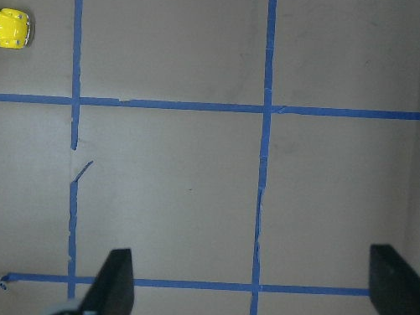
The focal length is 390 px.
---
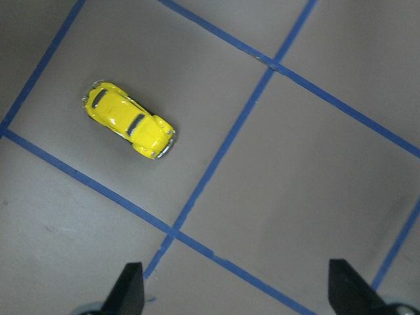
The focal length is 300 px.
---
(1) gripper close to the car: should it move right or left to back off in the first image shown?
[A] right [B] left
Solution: [A] right
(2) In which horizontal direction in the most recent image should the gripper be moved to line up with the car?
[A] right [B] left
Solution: [B] left
